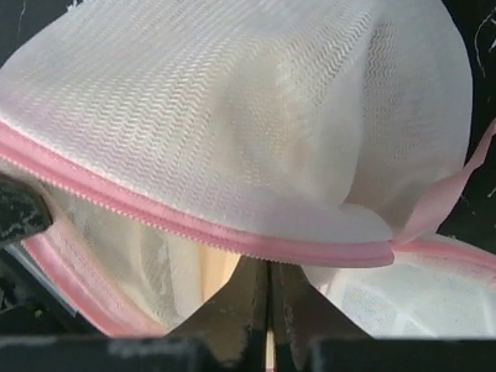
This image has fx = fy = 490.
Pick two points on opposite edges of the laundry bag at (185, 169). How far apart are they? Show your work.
True size ≈ 15.3 cm
Endpoints: (34, 261), (447, 13)
Apparent size = √((447 − 34)² + (261 − 13)²) = 482 px
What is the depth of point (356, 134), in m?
0.133
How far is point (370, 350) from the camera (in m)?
0.033
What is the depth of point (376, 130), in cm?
14.3
